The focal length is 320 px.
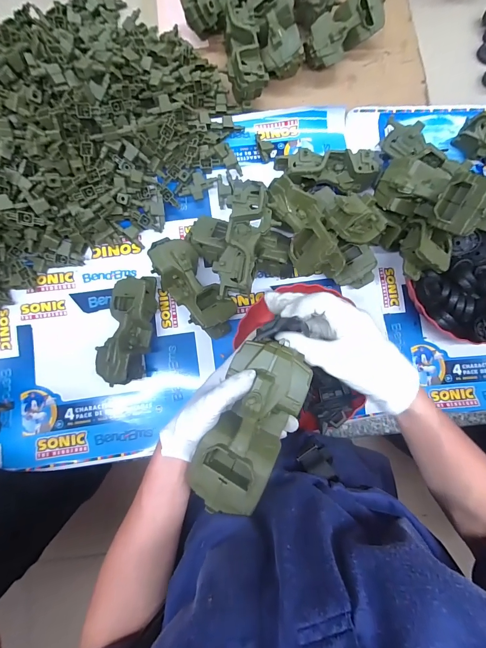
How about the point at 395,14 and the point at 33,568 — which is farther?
the point at 395,14

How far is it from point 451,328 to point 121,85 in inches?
27.70

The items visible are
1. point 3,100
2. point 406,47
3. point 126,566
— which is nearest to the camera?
point 126,566

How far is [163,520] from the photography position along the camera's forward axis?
0.332 metres

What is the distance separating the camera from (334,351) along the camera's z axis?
32.1cm

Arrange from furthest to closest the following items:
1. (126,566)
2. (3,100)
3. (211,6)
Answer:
(211,6) → (3,100) → (126,566)

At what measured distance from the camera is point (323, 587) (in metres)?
0.203

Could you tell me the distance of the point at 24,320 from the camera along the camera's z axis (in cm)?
57.0

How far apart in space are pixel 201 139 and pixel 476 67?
61.7 centimetres

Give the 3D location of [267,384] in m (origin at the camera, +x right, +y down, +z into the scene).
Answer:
(0.023, 0.056, 0.293)

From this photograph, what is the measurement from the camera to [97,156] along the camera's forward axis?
0.556 meters

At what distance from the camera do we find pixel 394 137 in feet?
1.907

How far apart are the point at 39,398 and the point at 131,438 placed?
17.8 cm

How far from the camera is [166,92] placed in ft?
1.908

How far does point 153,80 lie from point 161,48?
0.097 m

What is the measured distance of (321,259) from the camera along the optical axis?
18.88 inches

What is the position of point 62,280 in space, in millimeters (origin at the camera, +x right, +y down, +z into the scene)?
(-335, -81, 588)

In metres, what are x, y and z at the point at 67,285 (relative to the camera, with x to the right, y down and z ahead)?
(-0.327, -0.072, 0.589)

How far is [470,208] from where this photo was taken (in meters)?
0.439

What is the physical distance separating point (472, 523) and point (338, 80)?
0.786 m

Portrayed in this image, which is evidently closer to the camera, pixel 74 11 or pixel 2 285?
pixel 2 285

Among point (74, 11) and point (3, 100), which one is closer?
point (3, 100)

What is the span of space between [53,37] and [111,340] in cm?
49.6
